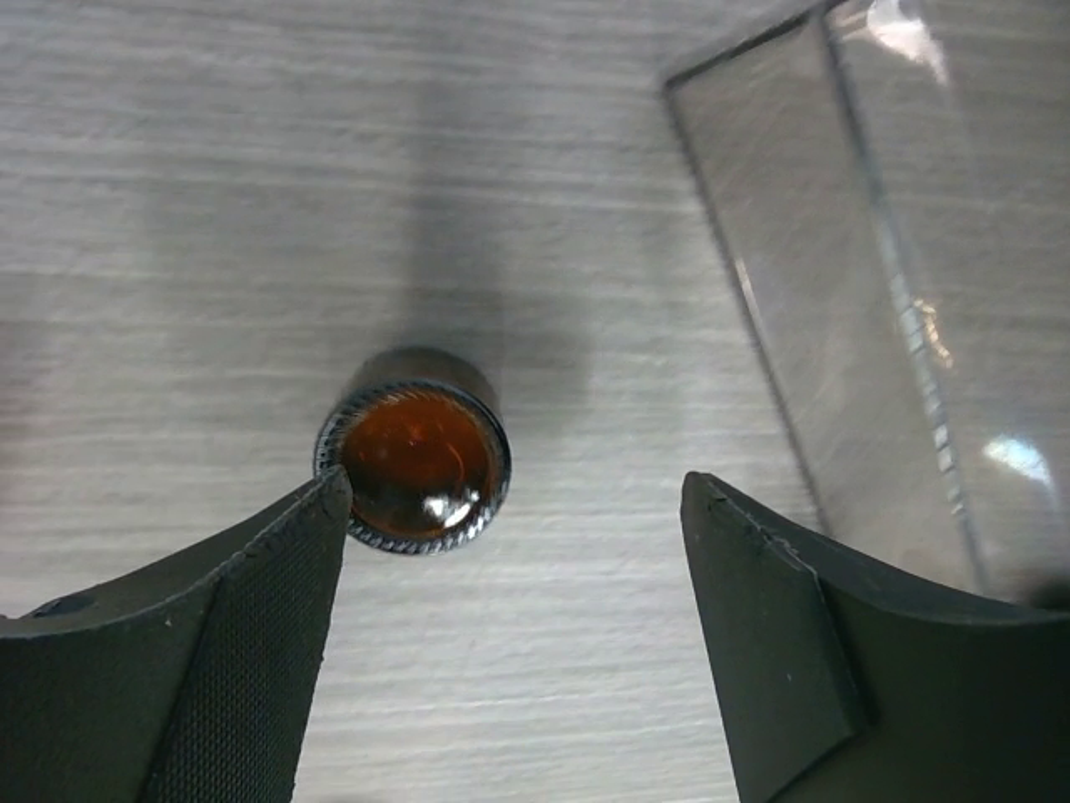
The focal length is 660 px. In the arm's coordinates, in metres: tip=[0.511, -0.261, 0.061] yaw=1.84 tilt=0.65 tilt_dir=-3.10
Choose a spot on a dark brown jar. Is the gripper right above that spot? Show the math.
Dark brown jar: pixel (415, 449)
Going straight down, the gripper lands at: (513, 468)
Gap right in the image ≈ -0.023 m
Gap up in the image ≈ 0.005 m
Image right, in the arm's axes = (cos(yaw), sin(yaw)) = (cos(1.84), sin(1.84)) = (-0.266, 0.964)
Image up, in the arm's axes = (-sin(yaw), cos(yaw)) = (-0.964, -0.266)
Move = gap right × image right + gap up × image up = -0.023 × (-0.266, 0.964) + 0.005 × (-0.964, -0.266) = (0.001, -0.024) m
New position = tip + move = (0.511, -0.261) + (0.001, -0.024) = (0.512, -0.285) m
Distance to move = √(0.001² + (-0.024)²) = 0.024 m
Lined up (within 0.02 m)? 0.024 ≥ 0.02, so no
